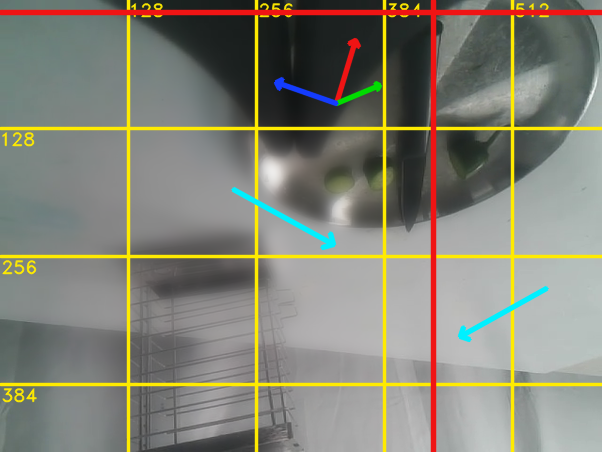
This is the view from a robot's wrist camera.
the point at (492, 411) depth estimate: 109 cm
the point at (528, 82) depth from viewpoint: 35 cm
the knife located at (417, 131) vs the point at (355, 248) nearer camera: the knife located at (417, 131)
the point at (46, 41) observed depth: 30 cm
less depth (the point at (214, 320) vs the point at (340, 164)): the point at (340, 164)
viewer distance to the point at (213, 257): 53 cm
